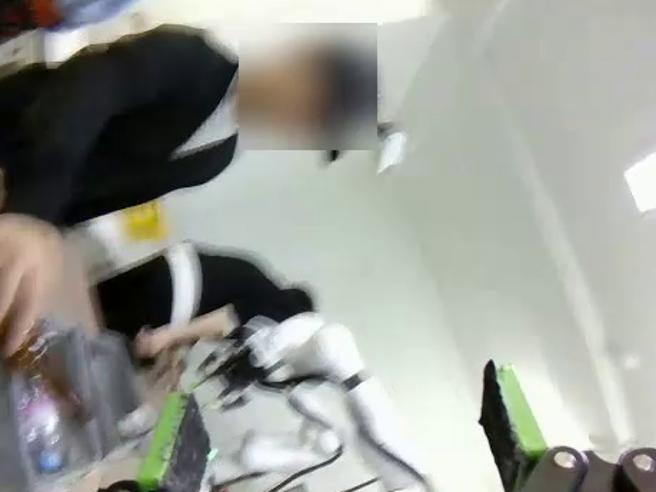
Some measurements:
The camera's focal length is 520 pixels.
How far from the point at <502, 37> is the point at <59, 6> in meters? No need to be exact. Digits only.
1.8
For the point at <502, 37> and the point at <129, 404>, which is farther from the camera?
point at <502, 37>
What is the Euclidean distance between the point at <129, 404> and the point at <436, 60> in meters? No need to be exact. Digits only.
2.4
